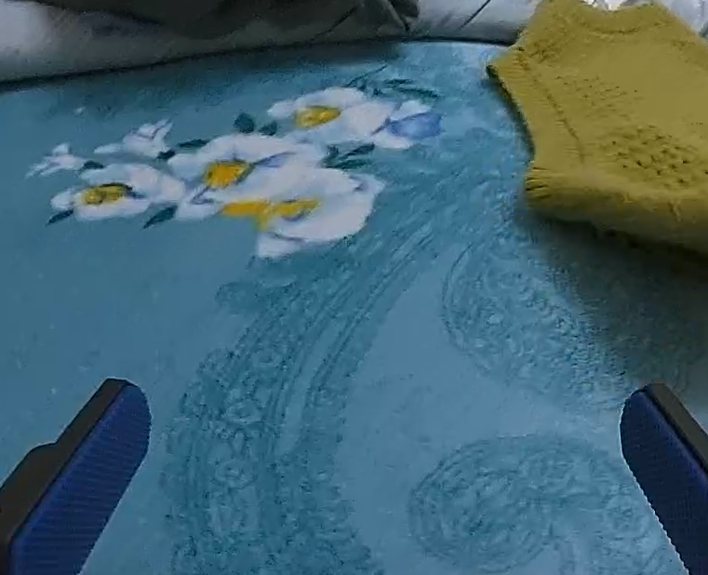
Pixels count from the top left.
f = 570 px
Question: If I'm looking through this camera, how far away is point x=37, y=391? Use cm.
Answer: Looks like 19 cm.

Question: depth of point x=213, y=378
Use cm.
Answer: About 20 cm.

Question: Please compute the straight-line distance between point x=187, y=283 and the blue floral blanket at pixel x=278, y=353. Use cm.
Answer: Close to 5 cm.

